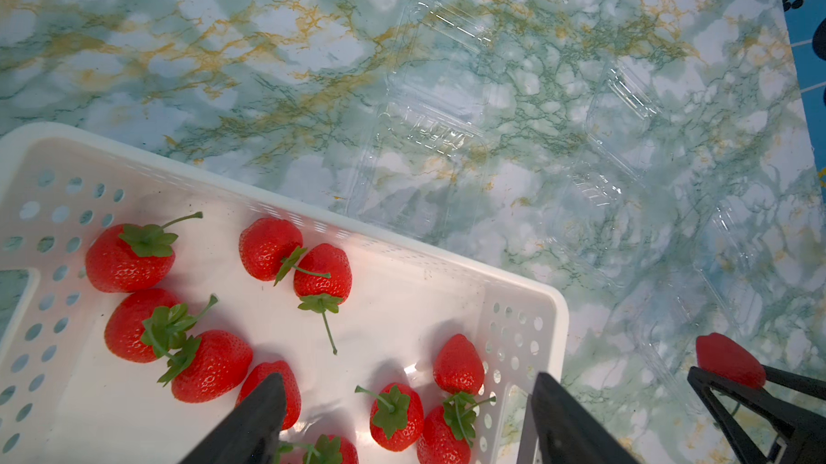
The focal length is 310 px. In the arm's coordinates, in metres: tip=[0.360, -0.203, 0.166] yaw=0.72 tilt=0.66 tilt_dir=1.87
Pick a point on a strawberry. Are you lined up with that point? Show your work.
Strawberry: pixel (131, 256)
Spot straight below the gripper: (345, 311)
Error right in the image ≈ -0.127 m
Error up in the image ≈ 0.040 m
Image right, in the arm's axes = (cos(yaw), sin(yaw)) = (cos(0.72), sin(0.72)) = (0.752, 0.659)
Image up, in the arm's axes = (-sin(yaw), cos(yaw)) = (-0.659, 0.752)
Move = error right * image right + error up * image up = -0.127 * (0.752, 0.659) + 0.040 * (-0.659, 0.752) = (-0.122, -0.054) m
Goal = tip + move = (0.360, -0.203) + (-0.122, -0.054) = (0.238, -0.257) m
Distance to move = sqrt((-0.122)^2 + (-0.054)^2) = 0.133 m
Lined up (within 0.02 m)? 0.133 >= 0.02, so no
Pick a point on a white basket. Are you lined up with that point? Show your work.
White basket: pixel (106, 431)
Spot straight below the gripper: (345, 311)
Error right in the image ≈ -0.148 m
Error up in the image ≈ -0.063 m
Image right, in the arm's axes = (cos(yaw), sin(yaw)) = (cos(0.72), sin(0.72)) = (0.752, 0.659)
Image up, in the arm's axes = (-sin(yaw), cos(yaw)) = (-0.659, 0.752)
Move = error right * image right + error up * image up = -0.148 * (0.752, 0.659) + (-0.063) * (-0.659, 0.752) = (-0.070, -0.145) m
Goal = tip + move = (0.360, -0.203) + (-0.070, -0.145) = (0.290, -0.348) m
Distance to move = sqrt((-0.070)^2 + (-0.145)^2) = 0.161 m
Lined up (within 0.02 m)? 0.161 >= 0.02, so no
